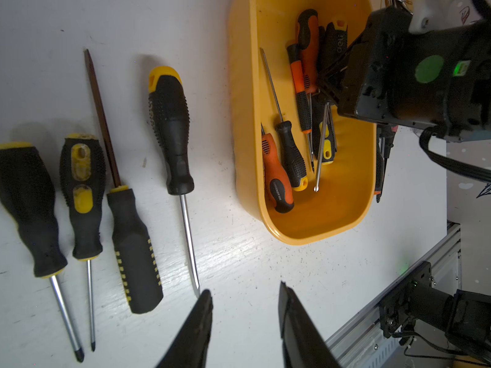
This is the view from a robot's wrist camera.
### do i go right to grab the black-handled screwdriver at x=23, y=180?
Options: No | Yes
No

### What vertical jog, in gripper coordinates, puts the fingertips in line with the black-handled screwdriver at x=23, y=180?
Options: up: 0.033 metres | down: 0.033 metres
up: 0.033 metres

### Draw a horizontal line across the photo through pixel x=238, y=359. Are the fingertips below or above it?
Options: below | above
above

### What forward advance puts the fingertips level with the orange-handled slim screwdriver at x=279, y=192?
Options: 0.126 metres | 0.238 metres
0.126 metres

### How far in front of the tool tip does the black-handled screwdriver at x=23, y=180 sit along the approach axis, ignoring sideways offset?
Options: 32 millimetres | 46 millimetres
46 millimetres

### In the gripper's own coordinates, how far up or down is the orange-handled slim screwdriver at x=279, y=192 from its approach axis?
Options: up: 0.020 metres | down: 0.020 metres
down: 0.020 metres

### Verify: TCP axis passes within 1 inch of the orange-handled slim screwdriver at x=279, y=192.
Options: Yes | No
No

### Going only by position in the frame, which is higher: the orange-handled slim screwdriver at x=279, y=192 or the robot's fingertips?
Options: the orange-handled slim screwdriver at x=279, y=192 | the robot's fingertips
the orange-handled slim screwdriver at x=279, y=192

